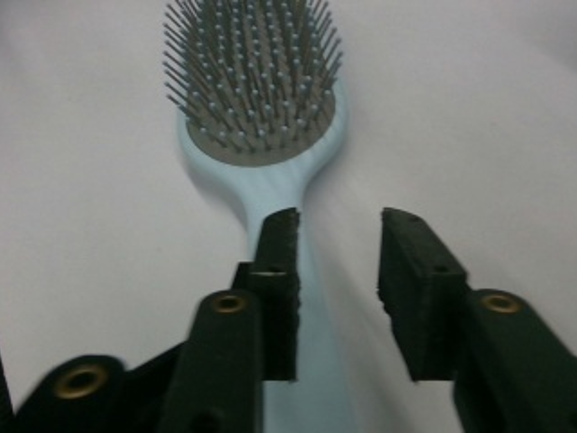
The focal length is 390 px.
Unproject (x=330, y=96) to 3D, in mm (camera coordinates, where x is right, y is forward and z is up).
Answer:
(18, 163, 50)

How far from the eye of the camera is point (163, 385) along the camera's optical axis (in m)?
0.065

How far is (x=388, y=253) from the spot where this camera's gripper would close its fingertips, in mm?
22

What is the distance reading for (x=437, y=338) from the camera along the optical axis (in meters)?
0.073

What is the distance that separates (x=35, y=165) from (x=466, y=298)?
19.2 cm

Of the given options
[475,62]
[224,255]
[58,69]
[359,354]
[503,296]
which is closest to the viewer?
[503,296]

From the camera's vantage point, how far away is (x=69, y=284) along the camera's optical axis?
0.154 metres

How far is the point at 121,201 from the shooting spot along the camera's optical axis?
0.554 ft

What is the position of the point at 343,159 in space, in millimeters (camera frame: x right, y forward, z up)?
(24, 165, 24)

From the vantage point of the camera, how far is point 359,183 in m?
0.159

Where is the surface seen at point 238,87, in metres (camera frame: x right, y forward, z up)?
(-0.019, 0.153, 0.050)

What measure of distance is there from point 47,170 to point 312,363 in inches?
5.97

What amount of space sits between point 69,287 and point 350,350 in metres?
0.109

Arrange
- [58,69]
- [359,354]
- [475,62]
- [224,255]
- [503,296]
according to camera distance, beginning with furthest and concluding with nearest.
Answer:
[58,69] > [475,62] > [224,255] > [359,354] > [503,296]

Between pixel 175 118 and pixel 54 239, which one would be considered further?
pixel 175 118

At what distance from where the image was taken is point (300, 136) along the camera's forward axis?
156mm

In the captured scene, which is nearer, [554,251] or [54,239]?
[554,251]

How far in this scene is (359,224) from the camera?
0.493ft

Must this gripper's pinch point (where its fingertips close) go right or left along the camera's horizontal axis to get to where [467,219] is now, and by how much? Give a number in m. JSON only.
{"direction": "right", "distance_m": 0.054}

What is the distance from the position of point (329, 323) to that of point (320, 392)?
2.5 centimetres

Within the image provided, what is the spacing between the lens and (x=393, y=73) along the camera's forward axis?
0.185 m

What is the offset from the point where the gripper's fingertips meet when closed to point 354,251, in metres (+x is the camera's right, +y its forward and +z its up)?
(0.011, 0.034, -0.007)

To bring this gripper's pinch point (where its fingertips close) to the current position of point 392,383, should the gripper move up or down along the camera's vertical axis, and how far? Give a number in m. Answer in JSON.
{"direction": "down", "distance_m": 0.047}

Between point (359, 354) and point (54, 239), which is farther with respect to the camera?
point (54, 239)

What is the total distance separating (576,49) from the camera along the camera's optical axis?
0.587ft

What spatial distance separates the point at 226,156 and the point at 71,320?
84mm

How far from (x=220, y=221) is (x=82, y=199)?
6.4cm
